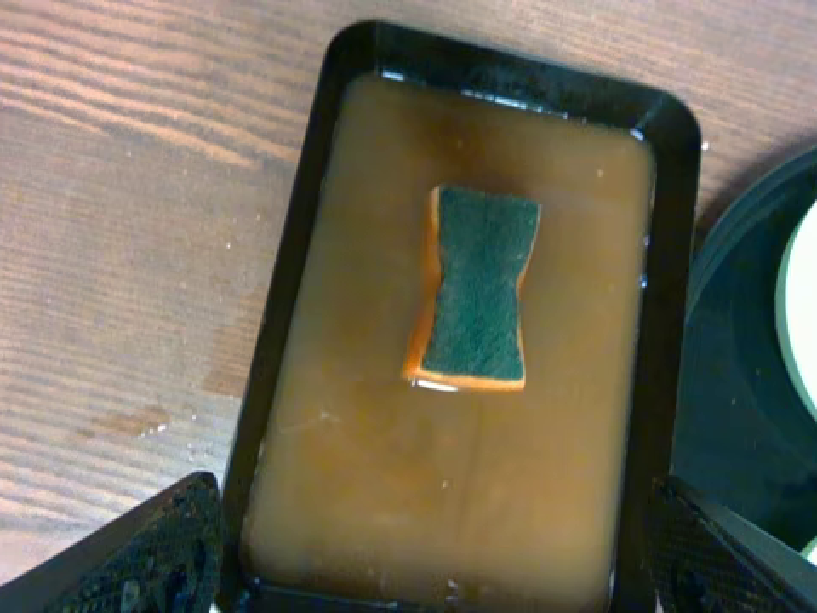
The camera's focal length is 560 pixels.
Figure out the distance from the fingertips to the green-faced sponge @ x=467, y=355.
~153 mm.
